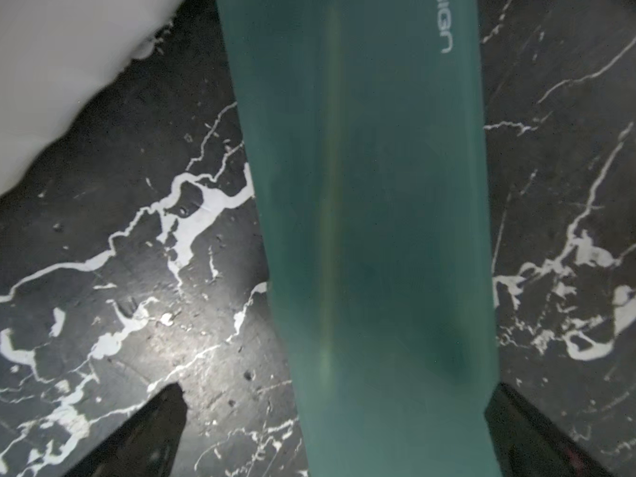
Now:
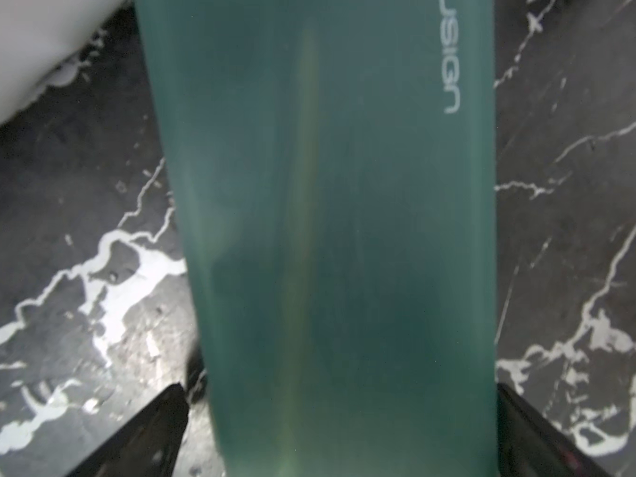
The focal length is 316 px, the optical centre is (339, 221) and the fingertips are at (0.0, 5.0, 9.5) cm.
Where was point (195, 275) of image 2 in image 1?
[259, 193]
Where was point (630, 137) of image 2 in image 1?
[601, 79]
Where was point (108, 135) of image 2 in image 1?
[178, 97]
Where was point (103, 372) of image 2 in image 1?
[175, 290]
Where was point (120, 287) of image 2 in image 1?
[188, 220]
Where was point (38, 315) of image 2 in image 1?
[125, 244]
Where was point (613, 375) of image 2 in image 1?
[597, 288]
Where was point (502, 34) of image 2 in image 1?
out of view
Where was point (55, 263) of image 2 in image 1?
[138, 201]
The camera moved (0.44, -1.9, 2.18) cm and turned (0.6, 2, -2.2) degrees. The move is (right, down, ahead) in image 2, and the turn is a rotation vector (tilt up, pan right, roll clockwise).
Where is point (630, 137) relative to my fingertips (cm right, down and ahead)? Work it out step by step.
Match in image 1: (601, 79)
Lens distortion: small
With the camera's turn undone = (601, 79) rotated by (-0.6, -2, 2.2) degrees = (587, 96)
Disparity in x = 587 − 630 = -43 px
Pixels from centre = 587 − 339 = 248 px
Depth = (focal length × move right − pixels from centre × move ahead) ÷ disparity = (316 × 0.44 − 248 × 2.18) ÷ (-43) = (139.04 − 540.64) ÷ (-43) = -401.6 ÷ (-43) = 9.3 cm
Right of the camera ≈ 8.6 cm
Down from the camera ≈ -2.3 cm
Offset = (right, down, depth) − fingertips = (8.6, -2.3, 9.3) − (0.0, 5.0, 9.5) = (8.6, -7.3, -0.2) cm
Would closing now pinch that exact spot? no
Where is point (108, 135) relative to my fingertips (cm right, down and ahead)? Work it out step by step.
Match in image 1: (178, 97)
Lens distortion: small
With the camera's turn undone = (178, 97) rotated by (-0.6, -2, 2.2) degrees = (169, 92)
Disparity in x = 169 − 108 = 61 px
Pixels from centre = 169 − 339 = -170 px
Depth = (focal length × move right − pixels from centre × move ahead) ÷ disparity = (316 × 0.44 − (-170) × 2.18) ÷ 61 = (139.04 − (-370.6)) ÷ 61 = 509.64 ÷ 61 = 8.4 cm
Right of the camera ≈ -6.1 cm
Down from the camera ≈ -2.1 cm
Offset = (right, down, depth) − fingertips = (-6.1, -2.1, 8.4) − (0.0, 5.0, 9.5) = (-6.1, -7.1, -1.1) cm
Would closing now pinch that exact spot? no
